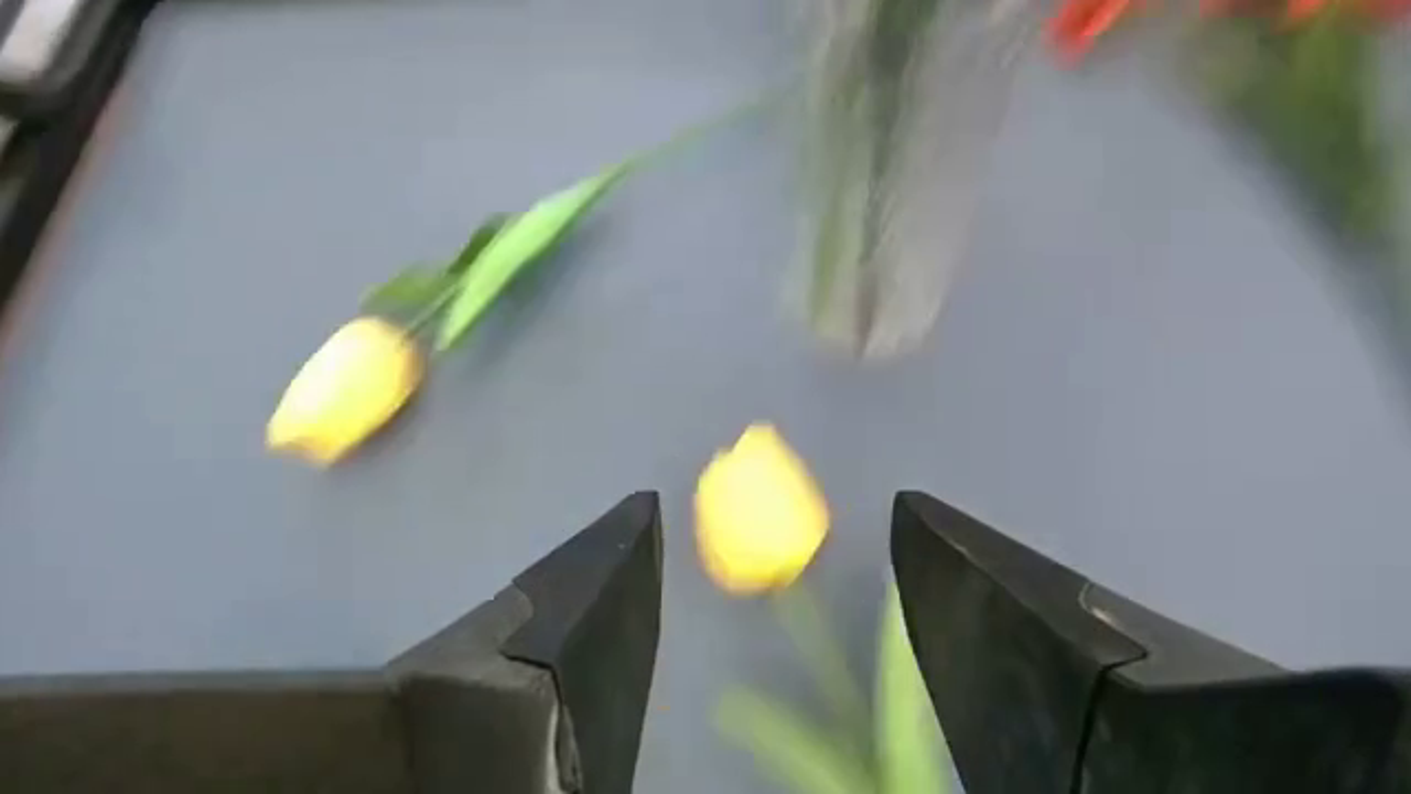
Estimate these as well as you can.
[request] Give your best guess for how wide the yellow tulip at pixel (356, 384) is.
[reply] My estimate is 32 millimeters.
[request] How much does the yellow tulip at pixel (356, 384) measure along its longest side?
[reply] Best guess, 56 millimeters.
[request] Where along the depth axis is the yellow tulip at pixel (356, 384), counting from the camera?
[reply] About 249 millimeters from the camera.
